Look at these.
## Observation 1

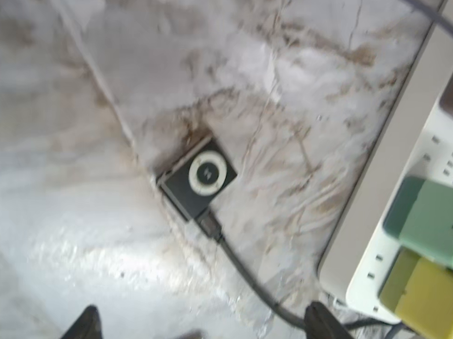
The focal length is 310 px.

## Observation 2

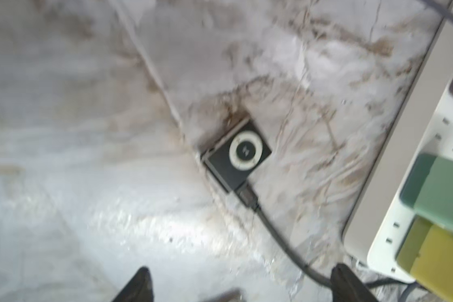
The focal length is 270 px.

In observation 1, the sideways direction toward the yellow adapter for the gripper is right.
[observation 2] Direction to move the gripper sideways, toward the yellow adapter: right.
